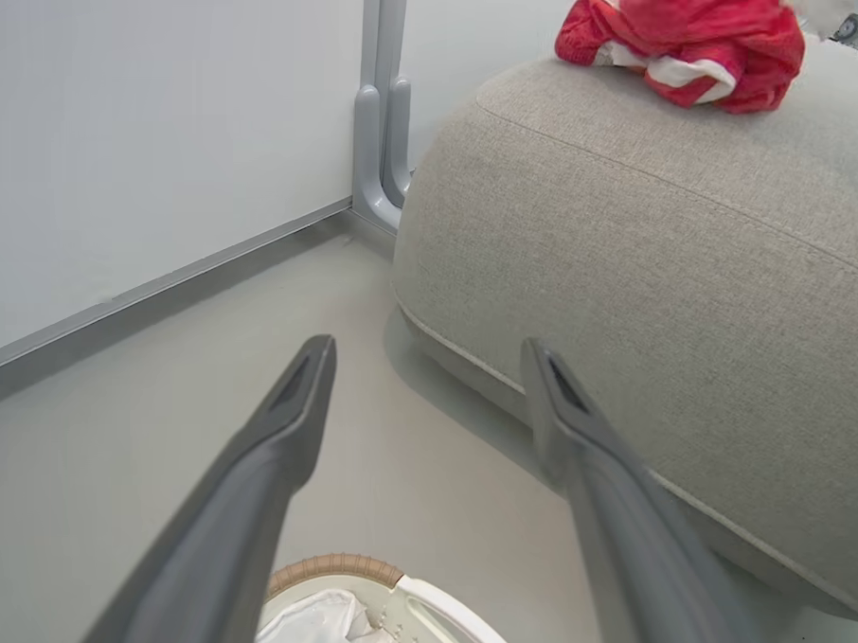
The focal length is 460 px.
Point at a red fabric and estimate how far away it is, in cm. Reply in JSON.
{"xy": [741, 34], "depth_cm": 30.1}
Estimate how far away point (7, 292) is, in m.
0.411
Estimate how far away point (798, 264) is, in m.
0.279
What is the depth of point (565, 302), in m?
0.359
